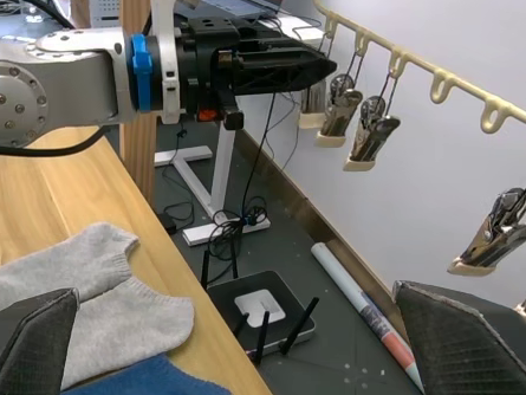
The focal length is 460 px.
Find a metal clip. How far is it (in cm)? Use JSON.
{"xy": [343, 98], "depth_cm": 32.8}
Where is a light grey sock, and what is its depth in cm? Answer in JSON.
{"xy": [88, 263], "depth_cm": 46.9}
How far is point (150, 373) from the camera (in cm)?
38.2
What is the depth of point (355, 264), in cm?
136.6
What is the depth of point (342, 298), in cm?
137.5
